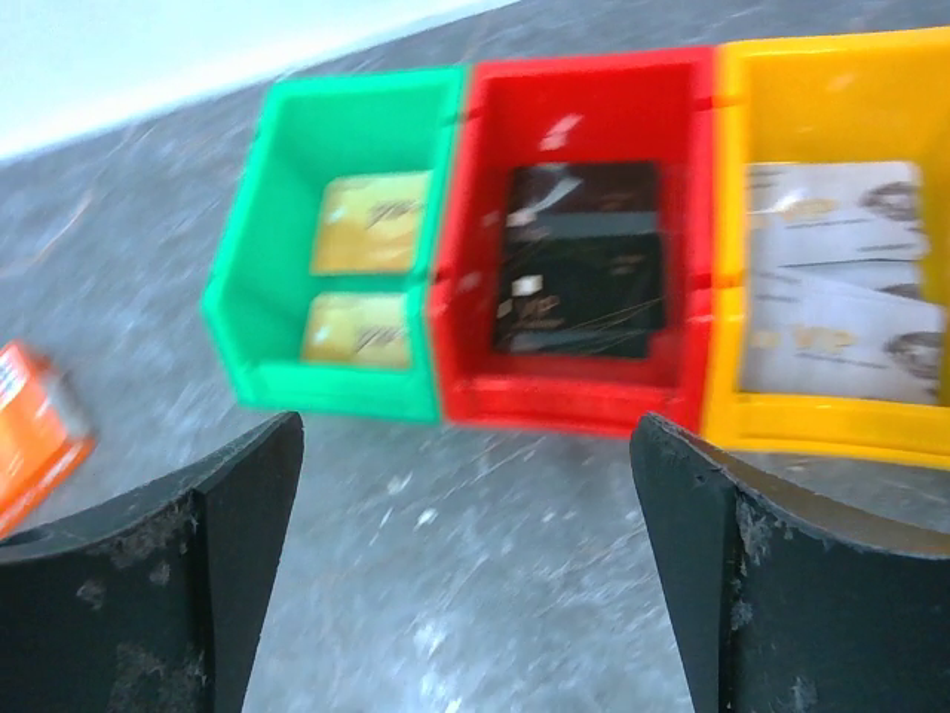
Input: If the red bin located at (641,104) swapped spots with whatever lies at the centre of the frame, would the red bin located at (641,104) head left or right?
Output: Left.
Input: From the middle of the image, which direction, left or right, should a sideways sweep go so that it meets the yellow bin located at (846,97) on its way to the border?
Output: Right.
